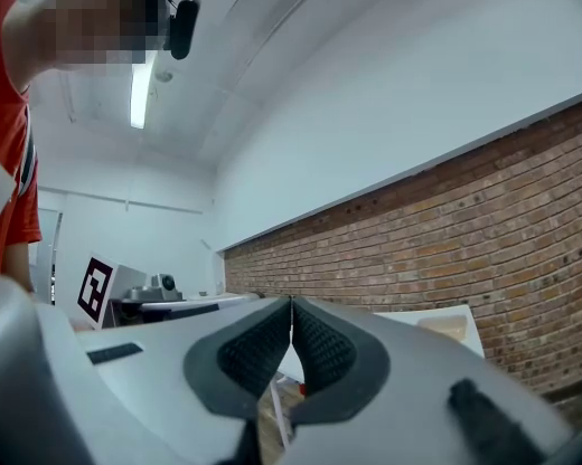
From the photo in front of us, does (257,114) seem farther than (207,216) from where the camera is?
No

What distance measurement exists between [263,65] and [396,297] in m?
2.531

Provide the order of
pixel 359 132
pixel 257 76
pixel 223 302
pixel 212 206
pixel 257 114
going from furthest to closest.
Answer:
pixel 212 206, pixel 257 114, pixel 257 76, pixel 359 132, pixel 223 302

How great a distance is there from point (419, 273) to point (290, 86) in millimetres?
2089

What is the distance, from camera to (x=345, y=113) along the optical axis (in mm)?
987

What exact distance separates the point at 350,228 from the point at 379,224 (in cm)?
20.5

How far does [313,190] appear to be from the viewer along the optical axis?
118.5cm

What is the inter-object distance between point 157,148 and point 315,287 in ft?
11.337

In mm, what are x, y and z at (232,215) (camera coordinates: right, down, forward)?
(-809, -231, 2252)

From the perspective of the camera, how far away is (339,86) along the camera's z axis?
101.2 centimetres

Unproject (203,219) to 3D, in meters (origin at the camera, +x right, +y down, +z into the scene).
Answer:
(-1.559, -0.208, 2.807)

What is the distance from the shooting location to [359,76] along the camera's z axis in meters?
0.880

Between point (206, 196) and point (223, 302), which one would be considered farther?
point (206, 196)

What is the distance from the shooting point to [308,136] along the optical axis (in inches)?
49.17

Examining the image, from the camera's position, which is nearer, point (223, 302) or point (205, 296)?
point (223, 302)

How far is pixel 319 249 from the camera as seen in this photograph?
4.273 ft

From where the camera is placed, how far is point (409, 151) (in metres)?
0.704

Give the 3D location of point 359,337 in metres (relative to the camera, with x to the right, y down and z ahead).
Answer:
(0.029, 0.046, 0.065)

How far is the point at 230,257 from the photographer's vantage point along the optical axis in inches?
102.00

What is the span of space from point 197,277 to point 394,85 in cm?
322.4

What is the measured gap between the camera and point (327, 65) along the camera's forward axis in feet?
3.607

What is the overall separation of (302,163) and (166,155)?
287.2 cm

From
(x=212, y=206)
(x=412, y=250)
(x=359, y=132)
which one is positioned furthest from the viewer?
(x=212, y=206)
